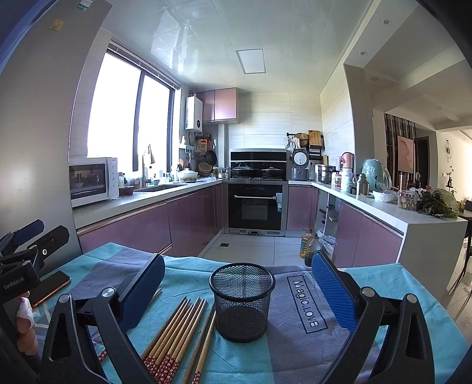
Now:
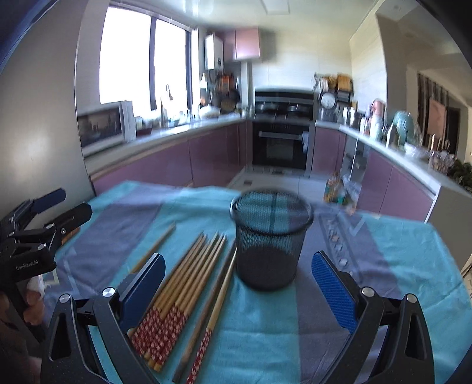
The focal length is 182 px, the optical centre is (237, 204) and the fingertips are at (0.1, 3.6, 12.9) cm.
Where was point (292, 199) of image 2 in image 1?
[259, 270]
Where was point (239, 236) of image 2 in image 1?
[217, 301]
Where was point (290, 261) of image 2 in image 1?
[261, 318]
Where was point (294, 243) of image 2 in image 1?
[260, 304]
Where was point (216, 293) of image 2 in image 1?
[201, 345]
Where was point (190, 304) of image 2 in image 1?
[180, 353]
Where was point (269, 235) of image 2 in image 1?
[242, 299]
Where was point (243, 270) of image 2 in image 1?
[222, 327]
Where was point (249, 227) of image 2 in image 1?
[224, 294]
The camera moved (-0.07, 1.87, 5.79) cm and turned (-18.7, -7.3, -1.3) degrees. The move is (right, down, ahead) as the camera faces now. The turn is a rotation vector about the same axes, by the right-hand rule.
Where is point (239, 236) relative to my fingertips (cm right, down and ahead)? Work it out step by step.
Match in image 1: (217, 301)
Lens distortion: too large to triangulate
Depth ≈ 17.8 cm
Right of the camera = (x − centre x) × depth ÷ focal length = (239 − 237) × 17.8 ÷ 182 = 0.2 cm
Down from the camera = (y − centre y) × depth ÷ focal length = (236 − 204) × 17.8 ÷ 182 = 3.1 cm
Offset = (right, down, depth) − fingertips = (0.2, 3.1, 17.8) − (0.1, 3.6, 12.9) = (0.1, -0.5, 4.9) cm
Between the fingers? no
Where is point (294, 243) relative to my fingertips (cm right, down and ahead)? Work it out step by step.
Match in image 1: (260, 304)
Lens distortion: significant, but it mostly cancels in the depth
Without the rotation = (260, 304) rotated by (18.7, 7.3, 1.3) degrees = (279, 238)
Shift in x = 279 − 294 = -15 px
Pixels from centre = 279 − 237 = 42 px
Depth = (focal length × move right − pixels from centre × move ahead) ÷ shift = (182 × (-0.07) − 42 × 5.79) ÷ (-15) = (-12.74 − 243.18) ÷ (-15) = -255.92 ÷ (-15) = 17.1 cm
Right of the camera ≈ 5.6 cm
Down from the camera ≈ 3.9 cm
Offset = (right, down, depth) − fingertips = (5.6, 3.9, 17.1) − (0.1, 3.6, 12.9) = (5.5, 0.3, 4.2) cm
Between the fingers? no
